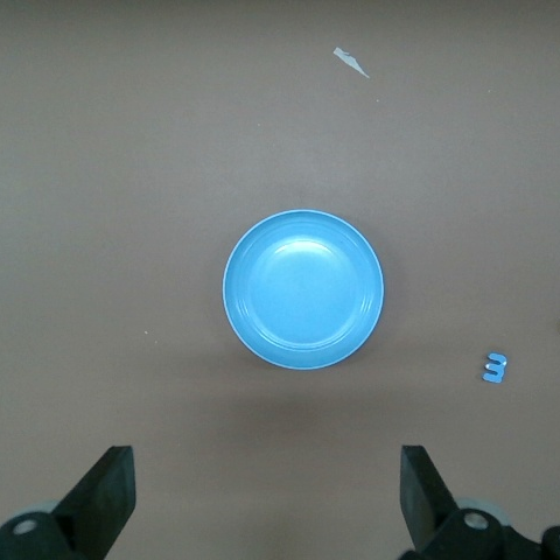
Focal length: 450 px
Q: Which side would I find the blue plate @ <302, 274> on relative to my fingers, left or right?
A) right B) left
A: A
Q: Relative to the claw's center line in the wrist camera, how far up or down is the blue plate @ <302, 274>?
A) up: 39 mm B) down: 39 mm
A: A
Q: remaining gripper advance to the blue plate @ <302, 274>?
A) 3481 mm B) 411 mm C) 1708 mm D) 838 mm
A: B
